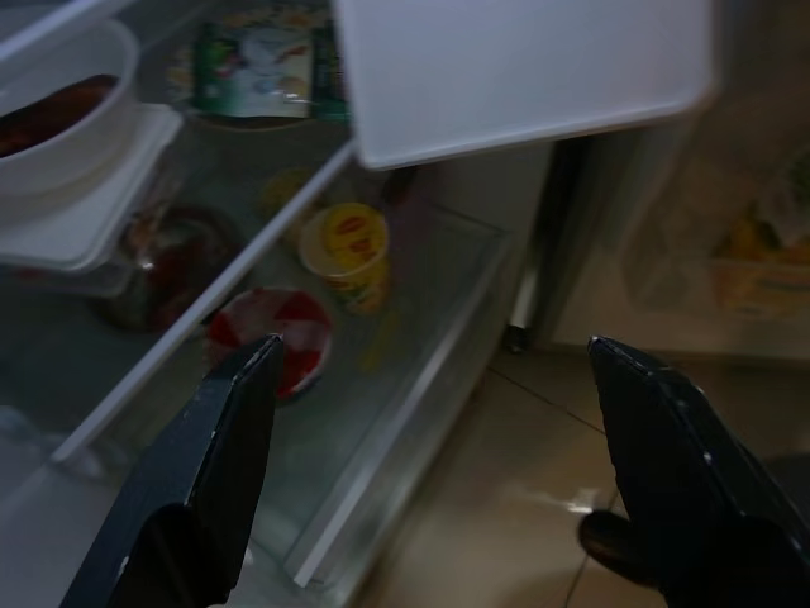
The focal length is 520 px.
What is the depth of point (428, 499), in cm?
78.0
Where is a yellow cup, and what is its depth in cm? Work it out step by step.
Location: (344, 241)
Endpoints: (344, 204), (344, 305)
Apparent size = 305 - 204 = 101 px
Physical size ~ 10.3 cm
Depth = focal length * physical size / apparent size = 520 * 10.3 / 101 = 53.0 cm
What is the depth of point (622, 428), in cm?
9.5
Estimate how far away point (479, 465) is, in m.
0.803
